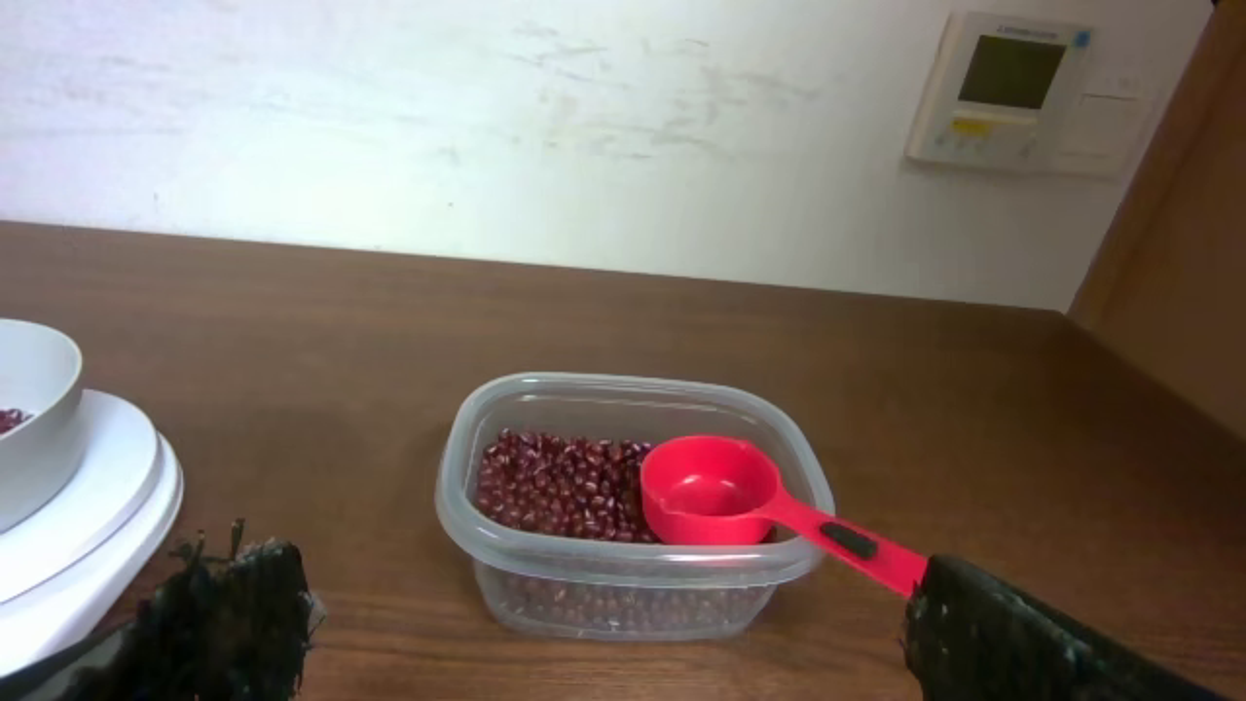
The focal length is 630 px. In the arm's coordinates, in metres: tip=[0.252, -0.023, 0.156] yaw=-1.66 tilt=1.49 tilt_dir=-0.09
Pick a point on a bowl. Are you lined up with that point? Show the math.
Bowl: at (36, 439)
Where the gripper would land, going straight down: below the image
Gap right in the image ≈ -0.209 m
Gap up in the image ≈ 0.117 m
Image right, in the arm's axes = (cos(yaw), sin(yaw)) = (cos(-1.66), sin(-1.66)) = (-0.089, -0.996)
Image up, in the arm's axes = (-sin(yaw), cos(yaw)) = (0.996, -0.089)
Move = gap right × image right + gap up × image up = -0.209 × (-0.089, -0.996) + 0.117 × (0.996, -0.089) = (0.135, 0.198) m
Target = tip + move = (0.252, -0.023) + (0.135, 0.198) = (0.387, 0.175) m
Length of the move = √(0.135² + 0.198²) = 0.240 m
Lined up (within 0.02 m)? 0.240 ≥ 0.02, so no
